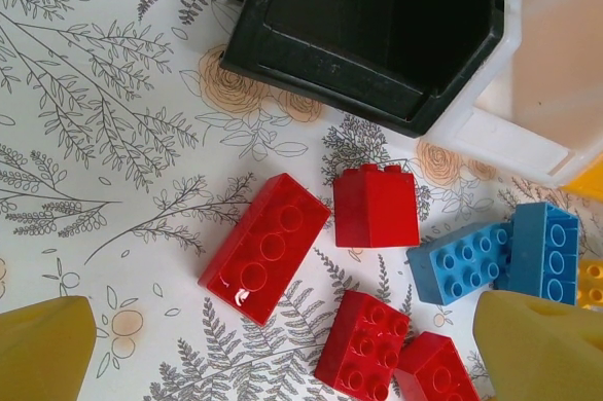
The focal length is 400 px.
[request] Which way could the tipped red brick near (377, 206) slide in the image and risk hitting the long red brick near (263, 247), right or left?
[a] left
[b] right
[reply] [a]
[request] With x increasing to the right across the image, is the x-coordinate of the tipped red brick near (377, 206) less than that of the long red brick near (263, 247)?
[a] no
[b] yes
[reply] [a]
